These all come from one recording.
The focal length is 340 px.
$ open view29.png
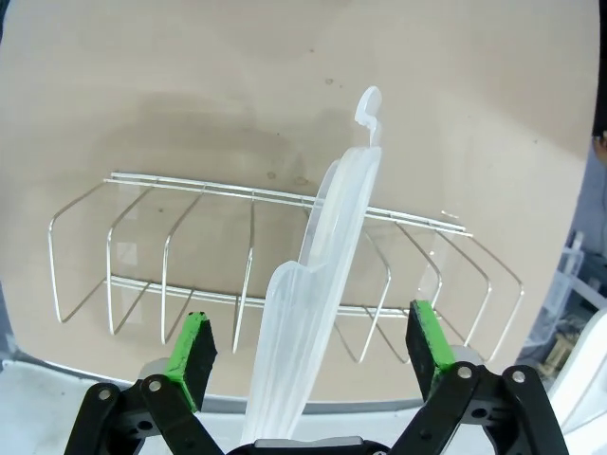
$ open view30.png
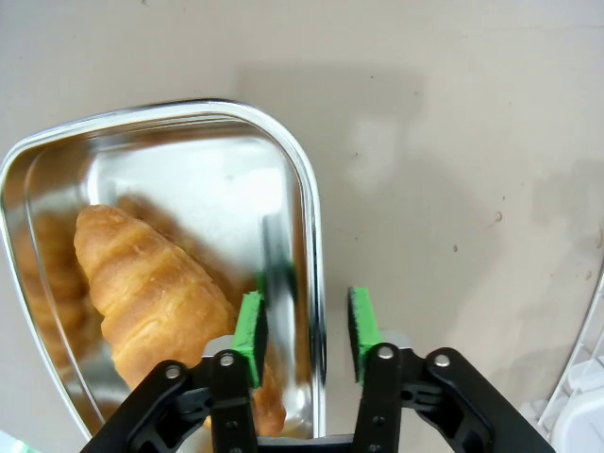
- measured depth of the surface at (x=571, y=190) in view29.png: 295 millimetres
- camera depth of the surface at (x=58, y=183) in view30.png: 140 millimetres
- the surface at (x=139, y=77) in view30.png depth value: 132 millimetres
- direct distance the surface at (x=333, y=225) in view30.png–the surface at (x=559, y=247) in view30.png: 124 millimetres
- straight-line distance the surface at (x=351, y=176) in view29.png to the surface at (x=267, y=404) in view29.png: 80 millimetres
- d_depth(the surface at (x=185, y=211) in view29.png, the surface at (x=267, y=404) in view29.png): 146 millimetres
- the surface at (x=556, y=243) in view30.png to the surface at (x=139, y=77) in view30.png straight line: 221 millimetres
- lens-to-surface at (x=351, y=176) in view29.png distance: 105 millimetres
